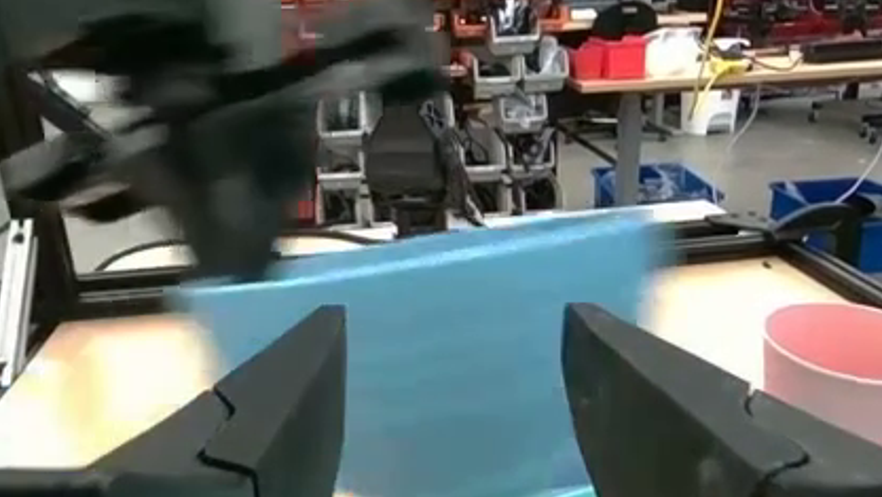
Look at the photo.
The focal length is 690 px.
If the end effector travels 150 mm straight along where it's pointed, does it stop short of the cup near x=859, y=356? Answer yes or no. Yes.
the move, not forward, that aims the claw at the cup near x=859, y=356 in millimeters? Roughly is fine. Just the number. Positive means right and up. [228, -134]
